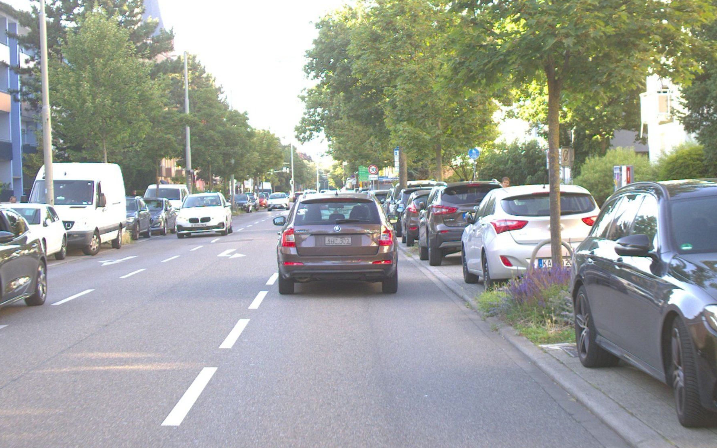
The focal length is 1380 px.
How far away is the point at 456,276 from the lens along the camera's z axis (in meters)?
22.6

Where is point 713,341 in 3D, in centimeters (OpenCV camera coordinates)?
(200, 66, 779)

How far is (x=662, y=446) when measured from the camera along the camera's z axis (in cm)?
787

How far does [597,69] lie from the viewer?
625 inches

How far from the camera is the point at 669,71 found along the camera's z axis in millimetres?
17675

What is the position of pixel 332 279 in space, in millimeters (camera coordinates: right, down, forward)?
(-350, 752, 18784)

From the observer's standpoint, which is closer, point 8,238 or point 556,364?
point 556,364

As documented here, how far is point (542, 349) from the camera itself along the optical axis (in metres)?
12.7

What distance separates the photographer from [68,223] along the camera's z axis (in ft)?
113

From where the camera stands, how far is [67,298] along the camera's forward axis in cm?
1990

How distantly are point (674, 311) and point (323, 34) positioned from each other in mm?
41859

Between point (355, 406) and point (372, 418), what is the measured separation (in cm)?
57

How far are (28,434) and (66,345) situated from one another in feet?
16.5

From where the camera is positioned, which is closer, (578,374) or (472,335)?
(578,374)

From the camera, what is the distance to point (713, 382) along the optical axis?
7857mm

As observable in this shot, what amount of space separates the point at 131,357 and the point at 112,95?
3246 centimetres

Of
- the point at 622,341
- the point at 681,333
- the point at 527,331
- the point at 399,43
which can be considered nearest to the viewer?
the point at 681,333

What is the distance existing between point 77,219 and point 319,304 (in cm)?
2074

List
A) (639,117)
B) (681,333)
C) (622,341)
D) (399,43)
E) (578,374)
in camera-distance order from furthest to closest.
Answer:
(639,117), (399,43), (578,374), (622,341), (681,333)

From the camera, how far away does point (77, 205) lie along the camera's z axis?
37843 mm

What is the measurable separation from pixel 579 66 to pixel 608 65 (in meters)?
0.50

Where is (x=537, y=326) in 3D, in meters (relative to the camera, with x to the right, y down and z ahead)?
(1.87, 1.06, 14.40)

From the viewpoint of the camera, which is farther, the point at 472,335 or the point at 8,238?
the point at 8,238
